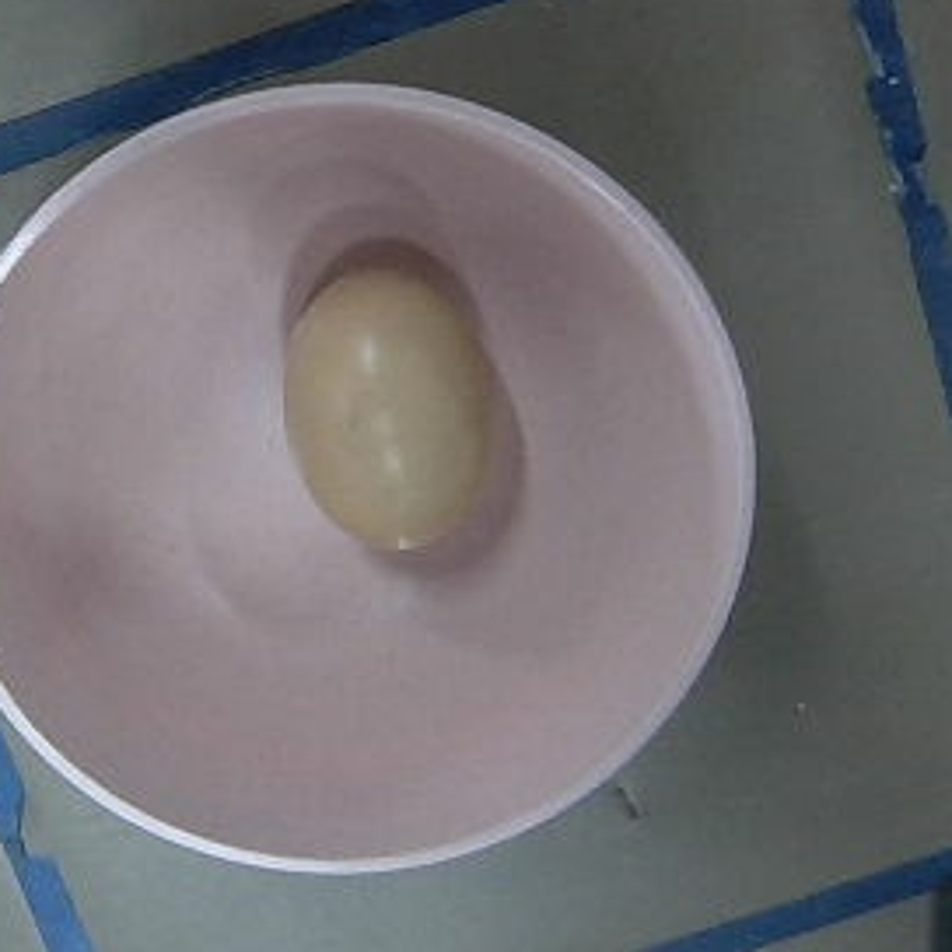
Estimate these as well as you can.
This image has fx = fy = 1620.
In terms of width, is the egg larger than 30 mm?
Yep.
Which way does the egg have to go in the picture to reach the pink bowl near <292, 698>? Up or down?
Down.
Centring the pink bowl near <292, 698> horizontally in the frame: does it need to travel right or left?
Right.
